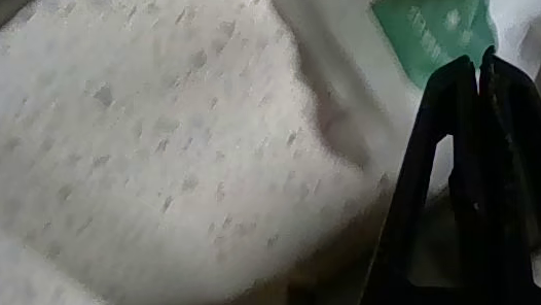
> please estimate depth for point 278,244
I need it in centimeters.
20.6 cm
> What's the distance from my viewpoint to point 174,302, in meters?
0.215 m
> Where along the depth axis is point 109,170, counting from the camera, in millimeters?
196 mm
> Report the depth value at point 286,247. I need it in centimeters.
20.7 cm
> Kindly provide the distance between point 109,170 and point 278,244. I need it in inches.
2.0 in
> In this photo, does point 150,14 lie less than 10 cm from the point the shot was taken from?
nope
